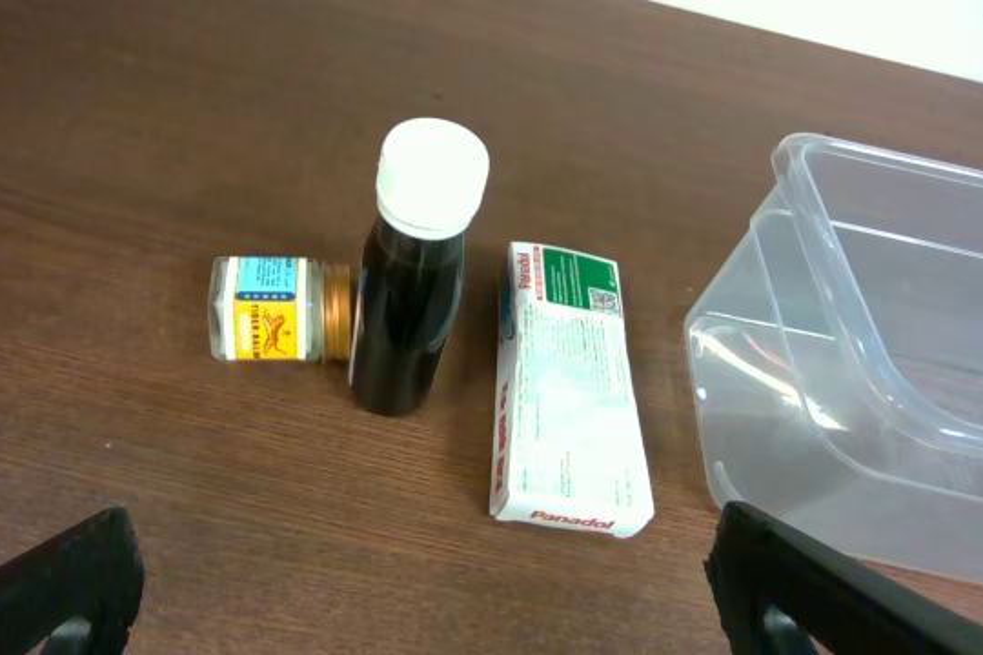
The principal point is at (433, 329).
What would the camera-frame (x right, y down, z forward) coordinates of the small yellow-labelled jar be, in cm, if you shifted the origin to the gripper's fingertips? -> -5.3, -4.0, 11.5
